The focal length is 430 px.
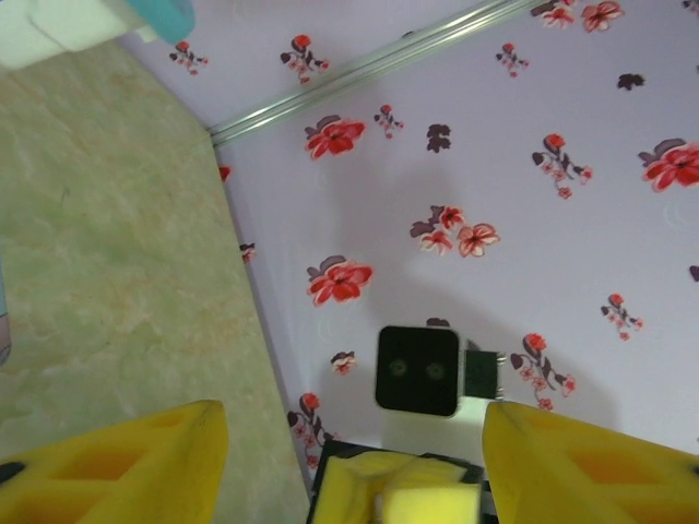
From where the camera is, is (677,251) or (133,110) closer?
(133,110)

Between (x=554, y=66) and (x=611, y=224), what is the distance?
304 mm

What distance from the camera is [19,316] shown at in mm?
287

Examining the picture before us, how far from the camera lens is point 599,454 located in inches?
2.75

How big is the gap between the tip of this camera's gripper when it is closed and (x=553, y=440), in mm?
41

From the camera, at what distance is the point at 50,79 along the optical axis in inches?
16.33

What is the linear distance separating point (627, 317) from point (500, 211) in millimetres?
251

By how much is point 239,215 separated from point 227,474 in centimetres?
49.4

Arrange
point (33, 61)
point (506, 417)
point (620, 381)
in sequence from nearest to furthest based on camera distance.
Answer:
point (506, 417)
point (33, 61)
point (620, 381)

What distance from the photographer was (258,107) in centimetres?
82.8

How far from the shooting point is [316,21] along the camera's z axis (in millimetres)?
696

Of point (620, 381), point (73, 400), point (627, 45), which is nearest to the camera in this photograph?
point (73, 400)

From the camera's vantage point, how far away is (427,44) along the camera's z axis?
2.608ft

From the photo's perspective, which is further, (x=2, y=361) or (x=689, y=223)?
(x=689, y=223)

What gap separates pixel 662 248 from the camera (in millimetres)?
660

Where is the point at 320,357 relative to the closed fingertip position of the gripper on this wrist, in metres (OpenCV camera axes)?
(-0.050, 0.133, 0.634)

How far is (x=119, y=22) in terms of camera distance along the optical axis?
0.837 feet

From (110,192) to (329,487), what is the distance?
1.362 feet

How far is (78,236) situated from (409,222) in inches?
20.23

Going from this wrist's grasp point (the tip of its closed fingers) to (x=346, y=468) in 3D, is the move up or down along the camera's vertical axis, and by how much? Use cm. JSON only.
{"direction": "down", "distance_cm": 3.4}

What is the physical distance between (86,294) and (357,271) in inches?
18.13

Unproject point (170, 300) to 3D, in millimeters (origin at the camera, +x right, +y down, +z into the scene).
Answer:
(-196, 43, 469)

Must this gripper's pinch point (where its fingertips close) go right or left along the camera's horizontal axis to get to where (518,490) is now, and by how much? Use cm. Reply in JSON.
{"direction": "right", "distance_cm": 2.9}

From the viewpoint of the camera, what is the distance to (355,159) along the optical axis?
2.615 feet

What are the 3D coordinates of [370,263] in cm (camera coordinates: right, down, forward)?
(3.7, 0.3, 75.0)

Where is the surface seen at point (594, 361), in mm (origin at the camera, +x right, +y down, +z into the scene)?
(371, 152, 644)

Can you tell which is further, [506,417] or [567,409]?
[567,409]
